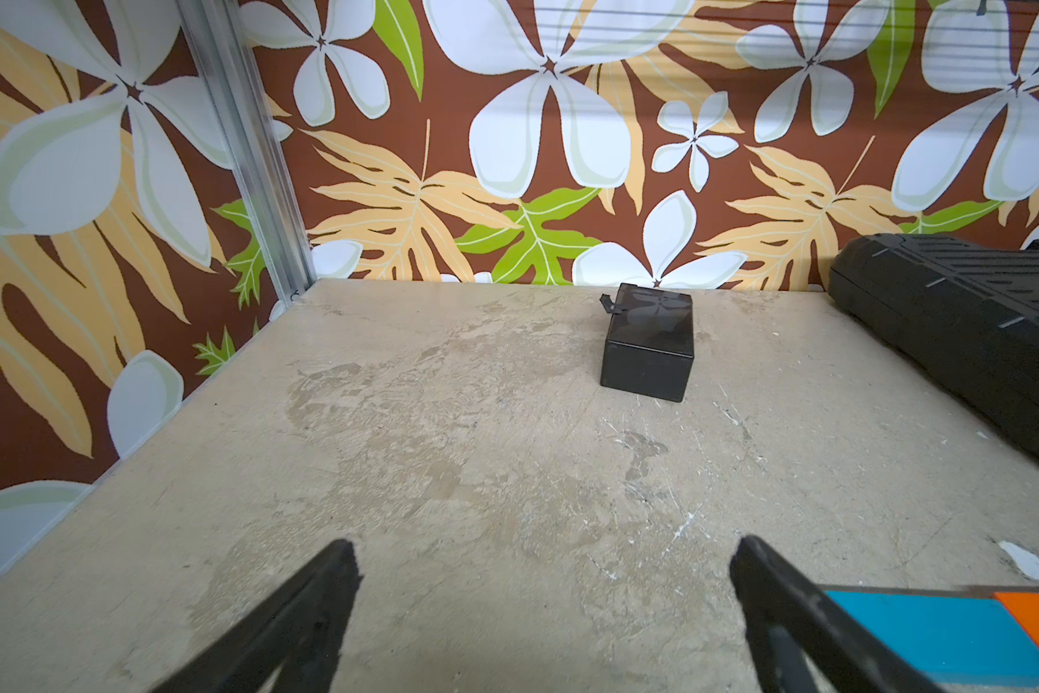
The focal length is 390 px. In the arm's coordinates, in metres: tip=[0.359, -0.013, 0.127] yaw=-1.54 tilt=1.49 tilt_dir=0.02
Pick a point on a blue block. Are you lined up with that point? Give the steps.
Blue block: at (960, 639)
Going straight down, the gripper lands: below the picture
Offset right in the picture ≈ 0.192 m
Offset up in the picture ≈ 0.029 m
Picture right, in the arm's axes = (cos(yaw), sin(yaw)) = (cos(-1.54), sin(-1.54)) = (0.031, -1.000)
Picture up, in the arm's axes = (-sin(yaw), cos(yaw)) = (1.000, 0.031)
Move = offset right * picture right + offset up * picture up = 0.192 * (0.031, -1.000) + 0.029 * (1.000, 0.031) = (0.035, -0.191) m
Target = tip + move = (0.359, -0.013) + (0.035, -0.191) = (0.394, -0.204) m
Distance to move = sqrt(0.035^2 + (-0.191)^2) = 0.194 m
Lined up (within 0.02 m)? 0.194 >= 0.02, so no
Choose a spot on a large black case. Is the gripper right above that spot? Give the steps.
Large black case: at (998, 319)
Going straight down, the gripper lands: below the picture
Offset right in the picture ≈ 0.353 m
Offset up in the picture ≈ 0.209 m
Picture right, in the arm's axes = (cos(yaw), sin(yaw)) = (cos(-1.54), sin(-1.54)) = (0.031, -1.000)
Picture up, in the arm's axes = (-sin(yaw), cos(yaw)) = (1.000, 0.031)
Move = offset right * picture right + offset up * picture up = 0.353 * (0.031, -1.000) + 0.209 * (1.000, 0.031) = (0.220, -0.347) m
Target = tip + move = (0.359, -0.013) + (0.220, -0.347) = (0.579, -0.360) m
Distance to move = sqrt(0.220^2 + (-0.347)^2) = 0.411 m
Lined up (within 0.02 m)? 0.411 >= 0.02, so no
